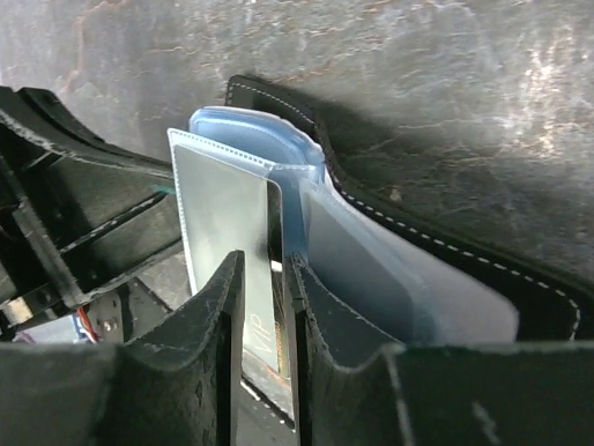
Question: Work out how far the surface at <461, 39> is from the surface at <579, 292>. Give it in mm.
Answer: 69 millimetres

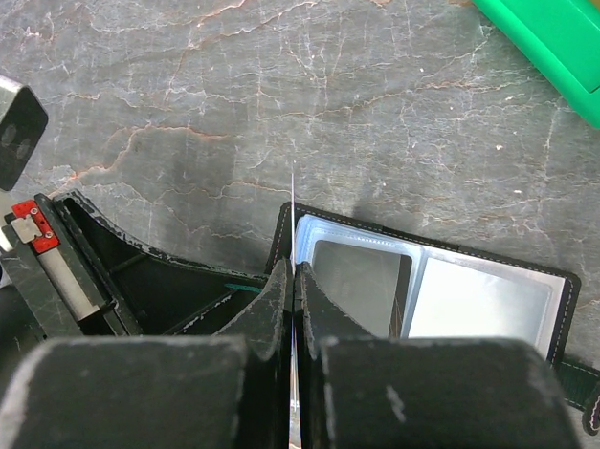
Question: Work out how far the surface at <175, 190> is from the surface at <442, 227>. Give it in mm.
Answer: 180 millimetres

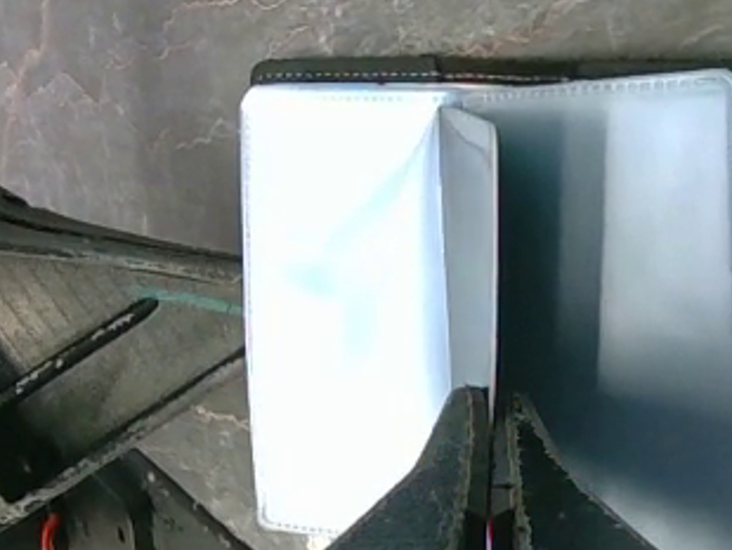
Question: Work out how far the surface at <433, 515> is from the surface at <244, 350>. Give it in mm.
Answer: 129 millimetres

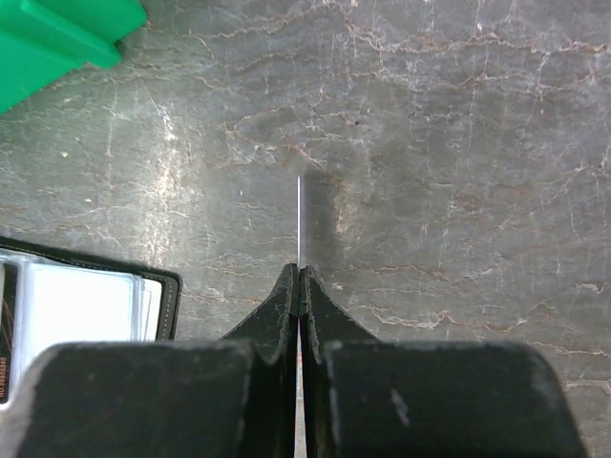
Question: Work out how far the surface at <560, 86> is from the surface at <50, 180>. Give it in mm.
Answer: 273 millimetres

